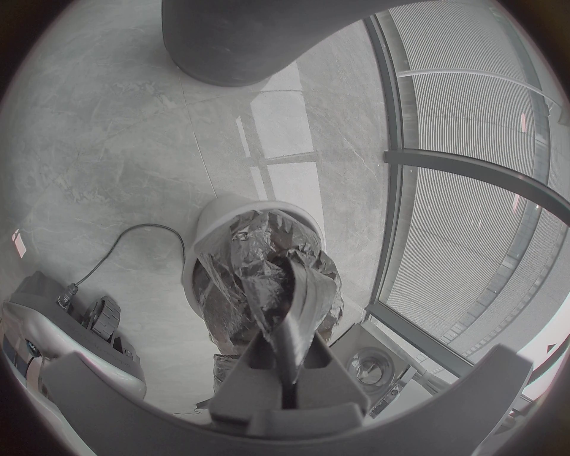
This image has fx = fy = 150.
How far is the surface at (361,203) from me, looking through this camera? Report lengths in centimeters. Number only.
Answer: 63.7
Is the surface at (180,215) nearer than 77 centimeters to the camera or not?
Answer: yes
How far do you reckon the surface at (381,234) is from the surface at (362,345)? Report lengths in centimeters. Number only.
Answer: 112.5
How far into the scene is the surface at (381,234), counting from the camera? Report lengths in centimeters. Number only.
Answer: 83.3
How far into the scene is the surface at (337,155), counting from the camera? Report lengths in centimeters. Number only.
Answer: 48.8
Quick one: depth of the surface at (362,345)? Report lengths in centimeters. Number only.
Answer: 113.7
